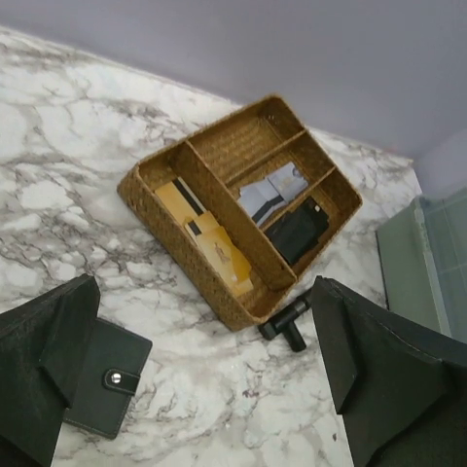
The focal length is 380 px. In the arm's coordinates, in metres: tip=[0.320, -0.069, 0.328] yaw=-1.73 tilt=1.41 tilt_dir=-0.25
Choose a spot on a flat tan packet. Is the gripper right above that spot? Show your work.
Flat tan packet: at (203, 238)
Going straight down, the gripper lands at: (64, 389)
Offset right in the image ~ 0.144 m
Offset up in the image ~ 0.207 m
Image right, in the arm's axes = (cos(yaw), sin(yaw)) = (cos(-1.73), sin(-1.73)) = (-0.159, -0.987)
Image up, in the arm's axes = (-sin(yaw), cos(yaw)) = (0.987, -0.159)
Move = offset right * image right + offset up * image up = 0.144 * (-0.159, -0.987) + 0.207 * (0.987, -0.159) = (0.181, -0.175) m
Goal = tip + move = (0.320, -0.069) + (0.181, -0.175) = (0.501, -0.244) m
Length of the move = sqrt(0.181**2 + (-0.175)**2) = 0.252 m
Lined up (within 0.02 m)? 0.252 >= 0.02, so no
